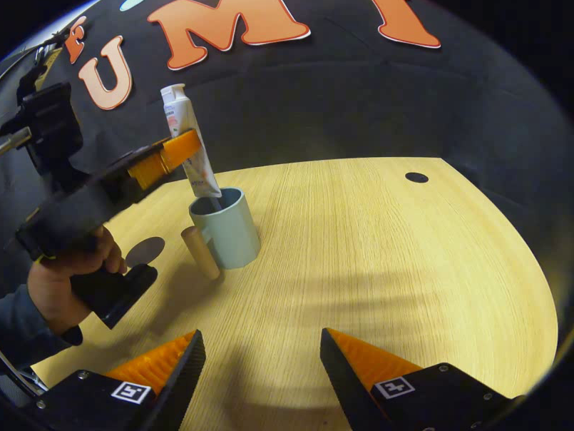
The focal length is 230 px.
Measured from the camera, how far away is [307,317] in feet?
0.738

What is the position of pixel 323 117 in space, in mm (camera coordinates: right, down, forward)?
(94, -268, 502)

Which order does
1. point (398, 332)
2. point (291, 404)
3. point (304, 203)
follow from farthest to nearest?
point (304, 203) → point (398, 332) → point (291, 404)

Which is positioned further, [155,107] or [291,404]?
[155,107]

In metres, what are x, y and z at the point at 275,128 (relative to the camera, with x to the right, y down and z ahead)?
(-0.022, -0.249, 0.541)

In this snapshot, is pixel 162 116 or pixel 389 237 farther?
pixel 162 116

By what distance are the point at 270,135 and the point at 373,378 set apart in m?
0.580

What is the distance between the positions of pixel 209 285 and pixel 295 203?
0.761ft

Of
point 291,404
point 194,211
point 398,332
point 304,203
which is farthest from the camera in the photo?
point 304,203

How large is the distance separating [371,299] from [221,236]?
0.661 ft

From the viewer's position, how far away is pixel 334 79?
1.408 feet

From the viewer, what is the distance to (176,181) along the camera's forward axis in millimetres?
690

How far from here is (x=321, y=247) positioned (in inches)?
12.42

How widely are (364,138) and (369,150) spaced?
0.125 feet

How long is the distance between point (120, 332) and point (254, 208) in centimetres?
34.2

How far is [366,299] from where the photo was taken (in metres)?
0.231

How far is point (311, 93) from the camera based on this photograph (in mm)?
465

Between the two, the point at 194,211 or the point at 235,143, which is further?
the point at 235,143

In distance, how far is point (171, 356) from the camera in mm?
93

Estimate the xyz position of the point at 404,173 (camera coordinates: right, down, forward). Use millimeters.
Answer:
(268, -111, 463)

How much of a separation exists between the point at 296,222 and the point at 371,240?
0.130 m

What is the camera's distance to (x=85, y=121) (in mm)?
535

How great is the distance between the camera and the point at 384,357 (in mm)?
92
